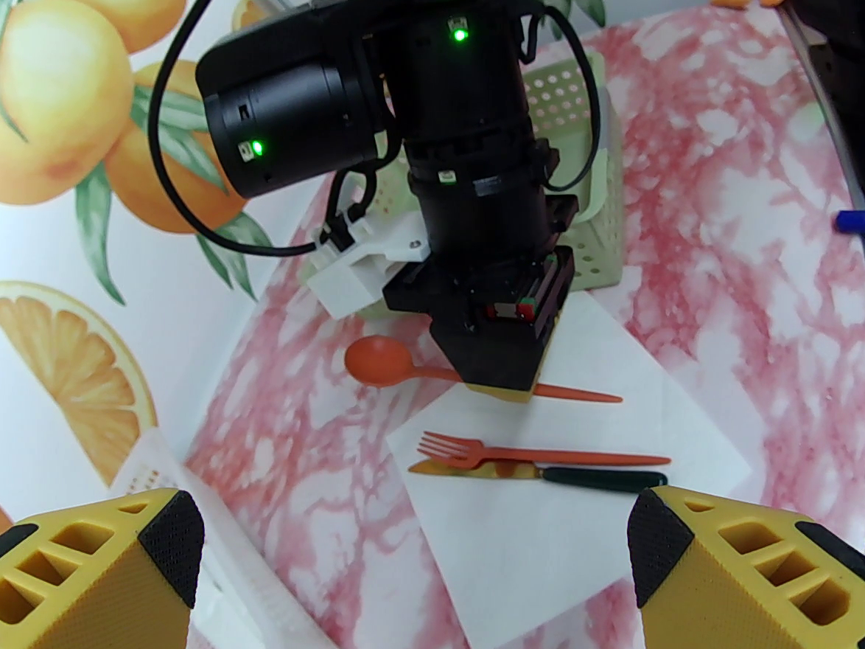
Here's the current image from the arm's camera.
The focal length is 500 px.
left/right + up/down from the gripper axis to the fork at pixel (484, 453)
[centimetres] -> 6.2 cm right, 17.3 cm down
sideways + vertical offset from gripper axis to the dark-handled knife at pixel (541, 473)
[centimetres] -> 9.3 cm right, 16.0 cm down
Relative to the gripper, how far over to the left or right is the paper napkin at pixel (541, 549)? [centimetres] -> 8.9 cm right
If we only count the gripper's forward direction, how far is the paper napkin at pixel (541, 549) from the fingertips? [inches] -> 3.8 in
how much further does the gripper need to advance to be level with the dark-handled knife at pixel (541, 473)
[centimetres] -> 13.9 cm
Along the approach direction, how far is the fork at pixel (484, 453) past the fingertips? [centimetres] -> 17.3 cm
